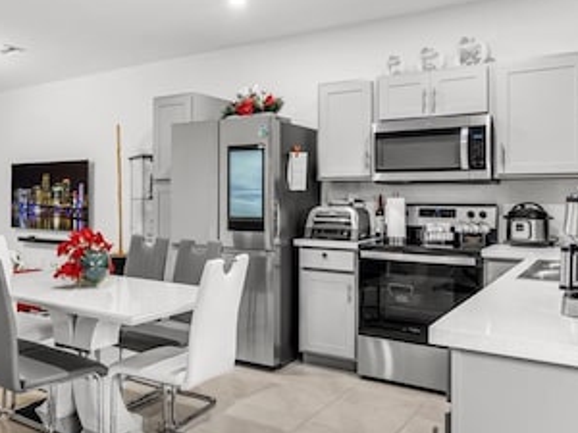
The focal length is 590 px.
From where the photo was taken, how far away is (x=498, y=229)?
177 inches

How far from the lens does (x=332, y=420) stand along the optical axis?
353cm

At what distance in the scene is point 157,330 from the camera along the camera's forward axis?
4440 millimetres

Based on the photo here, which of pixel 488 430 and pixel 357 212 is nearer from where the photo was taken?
pixel 488 430

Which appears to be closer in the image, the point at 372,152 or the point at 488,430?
the point at 488,430

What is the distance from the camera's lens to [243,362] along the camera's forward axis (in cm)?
457

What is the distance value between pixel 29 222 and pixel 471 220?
16.8ft

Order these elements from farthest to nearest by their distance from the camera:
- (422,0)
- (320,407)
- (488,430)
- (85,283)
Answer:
(422,0)
(320,407)
(85,283)
(488,430)

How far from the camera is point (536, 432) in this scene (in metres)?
1.38

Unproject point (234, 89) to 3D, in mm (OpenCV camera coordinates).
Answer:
(-544, -1214, 5566)

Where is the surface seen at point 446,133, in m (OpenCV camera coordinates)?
(1.03, -0.57, 4.24)

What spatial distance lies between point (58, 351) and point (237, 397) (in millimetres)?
1307

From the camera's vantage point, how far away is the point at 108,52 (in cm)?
557

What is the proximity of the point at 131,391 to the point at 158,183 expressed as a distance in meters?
2.04

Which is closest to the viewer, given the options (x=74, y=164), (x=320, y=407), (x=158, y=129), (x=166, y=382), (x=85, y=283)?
(x=166, y=382)

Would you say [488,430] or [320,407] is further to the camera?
[320,407]

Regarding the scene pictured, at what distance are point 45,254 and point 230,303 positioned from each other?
190 inches

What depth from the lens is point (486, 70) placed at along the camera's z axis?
4159mm

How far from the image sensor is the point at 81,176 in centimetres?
648

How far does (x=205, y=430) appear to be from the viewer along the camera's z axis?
3.25m

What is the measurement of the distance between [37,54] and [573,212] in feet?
17.2

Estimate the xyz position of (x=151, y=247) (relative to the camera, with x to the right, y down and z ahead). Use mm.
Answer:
(-958, 211, 3976)

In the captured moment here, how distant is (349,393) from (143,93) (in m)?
3.75
